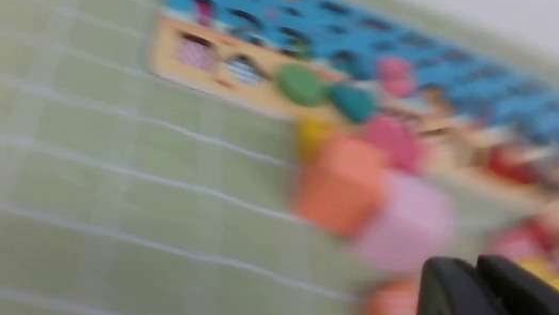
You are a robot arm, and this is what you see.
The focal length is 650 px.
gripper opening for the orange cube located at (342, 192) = 43 millimetres
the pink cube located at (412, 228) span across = 35 millimetres
